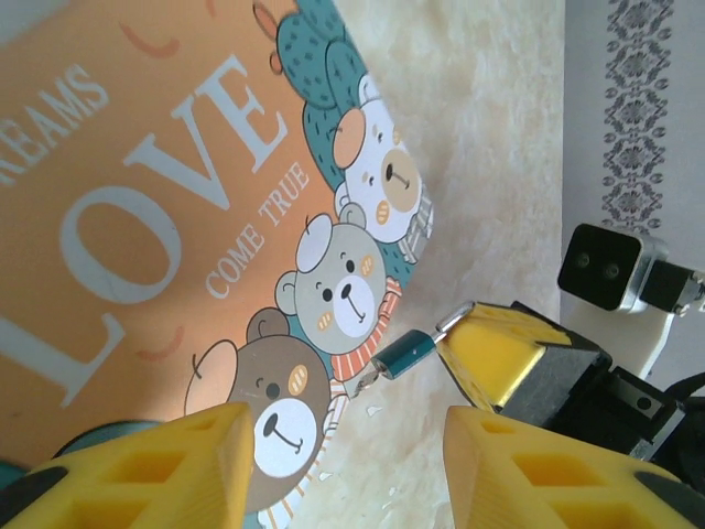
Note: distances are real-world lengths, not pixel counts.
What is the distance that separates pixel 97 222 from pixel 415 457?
0.31 metres

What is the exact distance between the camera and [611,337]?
0.762ft

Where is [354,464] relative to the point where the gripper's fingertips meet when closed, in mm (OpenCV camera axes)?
(5, 90, 180)

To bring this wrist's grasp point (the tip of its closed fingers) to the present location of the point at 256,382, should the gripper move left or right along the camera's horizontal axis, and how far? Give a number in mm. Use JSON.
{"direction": "left", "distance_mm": 25}

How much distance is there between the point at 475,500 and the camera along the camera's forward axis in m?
0.07

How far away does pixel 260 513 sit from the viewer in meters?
0.12

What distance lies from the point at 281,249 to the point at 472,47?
322 mm

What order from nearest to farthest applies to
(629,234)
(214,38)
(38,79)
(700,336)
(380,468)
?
(38,79) < (214,38) < (629,234) < (380,468) < (700,336)

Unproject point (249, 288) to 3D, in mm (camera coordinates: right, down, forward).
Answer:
(-25, 5, 115)

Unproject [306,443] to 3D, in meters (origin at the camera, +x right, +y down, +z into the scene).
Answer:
(-0.012, 0.055, 0.135)

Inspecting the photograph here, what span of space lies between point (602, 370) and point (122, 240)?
222 mm

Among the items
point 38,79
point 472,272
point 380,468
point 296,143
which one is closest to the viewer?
point 38,79

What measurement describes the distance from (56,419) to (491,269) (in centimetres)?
39.3

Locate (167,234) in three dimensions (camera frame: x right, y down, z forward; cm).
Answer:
(-4.0, -0.8, 9.7)

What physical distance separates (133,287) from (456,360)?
148 millimetres

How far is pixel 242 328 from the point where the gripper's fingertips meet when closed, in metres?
0.04

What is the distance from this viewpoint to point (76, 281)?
0.274 ft

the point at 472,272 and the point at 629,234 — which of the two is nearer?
the point at 629,234

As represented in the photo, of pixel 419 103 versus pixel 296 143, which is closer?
pixel 296 143

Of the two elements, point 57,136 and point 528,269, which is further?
point 528,269

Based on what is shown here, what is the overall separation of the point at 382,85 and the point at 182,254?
214 millimetres

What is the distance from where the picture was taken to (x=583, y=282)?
23.7 cm

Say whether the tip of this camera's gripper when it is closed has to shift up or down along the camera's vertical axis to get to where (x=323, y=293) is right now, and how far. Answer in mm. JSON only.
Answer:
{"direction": "up", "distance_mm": 26}

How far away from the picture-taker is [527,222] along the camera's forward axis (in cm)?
48.7

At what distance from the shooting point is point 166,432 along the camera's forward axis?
7.6cm

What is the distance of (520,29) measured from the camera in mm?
438

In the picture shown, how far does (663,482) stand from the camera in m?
0.06
